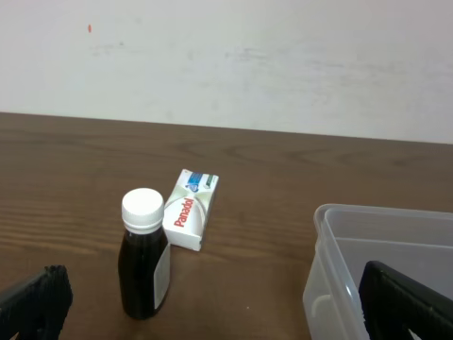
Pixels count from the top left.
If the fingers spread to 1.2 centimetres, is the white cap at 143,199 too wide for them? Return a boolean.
true
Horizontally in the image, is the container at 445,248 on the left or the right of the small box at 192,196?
right
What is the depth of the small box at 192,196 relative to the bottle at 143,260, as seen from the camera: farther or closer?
farther
